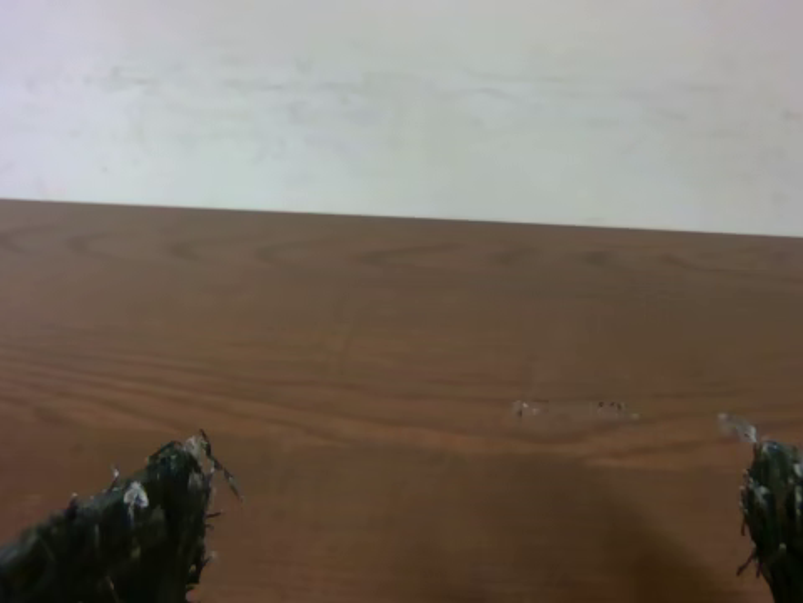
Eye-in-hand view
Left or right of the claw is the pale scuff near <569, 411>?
I'd say right.
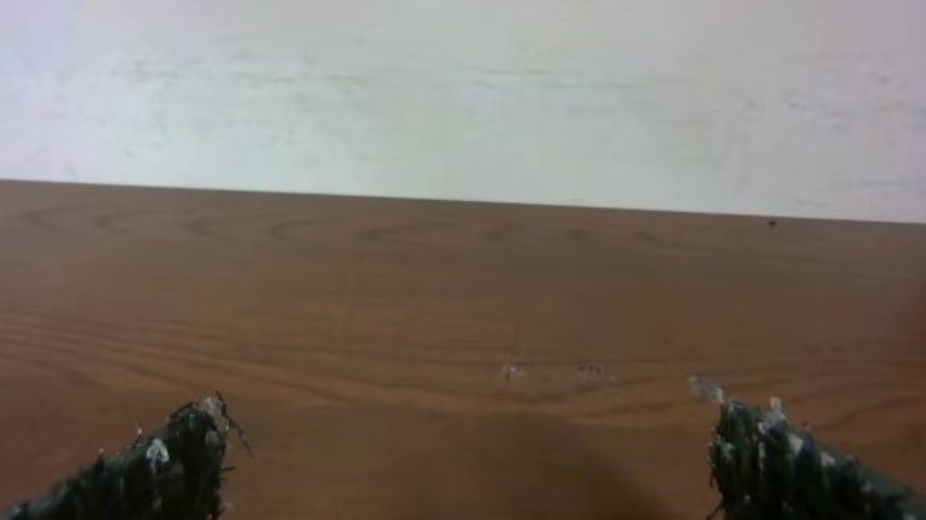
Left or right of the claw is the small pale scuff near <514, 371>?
I'd say right.
